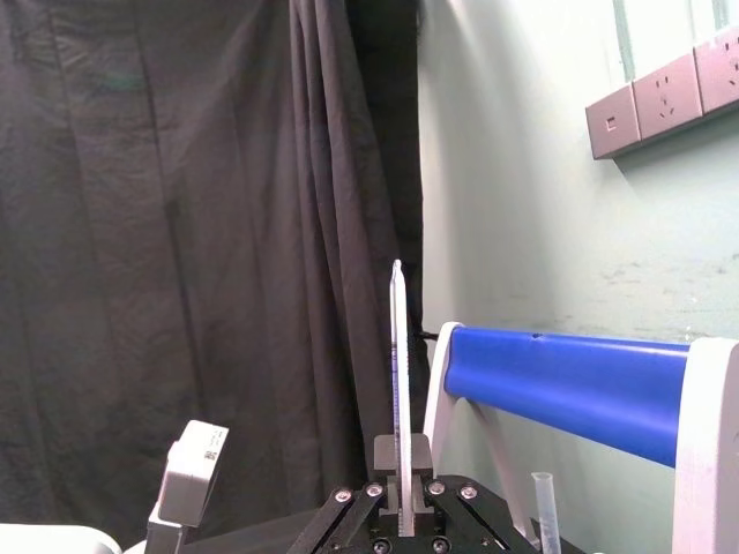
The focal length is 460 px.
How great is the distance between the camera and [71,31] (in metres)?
1.083

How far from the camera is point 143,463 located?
1091 millimetres

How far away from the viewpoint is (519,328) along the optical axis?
38.99 inches

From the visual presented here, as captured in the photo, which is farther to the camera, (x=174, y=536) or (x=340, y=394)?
(x=340, y=394)

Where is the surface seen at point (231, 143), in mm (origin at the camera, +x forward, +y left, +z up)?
(1129, 355, 351)

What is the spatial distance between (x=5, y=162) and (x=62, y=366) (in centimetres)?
49.8

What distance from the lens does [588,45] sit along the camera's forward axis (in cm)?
73.8

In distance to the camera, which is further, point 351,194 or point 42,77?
point 42,77

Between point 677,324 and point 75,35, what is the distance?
1.400 metres

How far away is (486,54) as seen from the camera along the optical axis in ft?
3.226

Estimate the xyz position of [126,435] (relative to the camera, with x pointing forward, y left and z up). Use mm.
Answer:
(1086, 596, -365)

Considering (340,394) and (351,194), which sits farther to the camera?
(340,394)

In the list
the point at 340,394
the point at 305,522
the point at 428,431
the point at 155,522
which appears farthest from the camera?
the point at 340,394

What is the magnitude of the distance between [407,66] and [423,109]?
12.5 centimetres

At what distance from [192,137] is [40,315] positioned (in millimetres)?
554

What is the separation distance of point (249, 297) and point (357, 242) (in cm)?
38.5

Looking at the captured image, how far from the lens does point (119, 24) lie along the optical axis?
110.0 cm

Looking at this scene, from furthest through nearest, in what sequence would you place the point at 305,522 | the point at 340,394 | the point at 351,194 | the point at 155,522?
the point at 340,394 > the point at 351,194 > the point at 305,522 > the point at 155,522

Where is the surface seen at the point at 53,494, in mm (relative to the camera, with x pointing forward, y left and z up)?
(1060, 754, -495)

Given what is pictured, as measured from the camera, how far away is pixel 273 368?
1131 millimetres

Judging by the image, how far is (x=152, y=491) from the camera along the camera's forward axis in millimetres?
1092

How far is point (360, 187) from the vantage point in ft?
2.961

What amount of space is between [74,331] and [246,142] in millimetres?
616
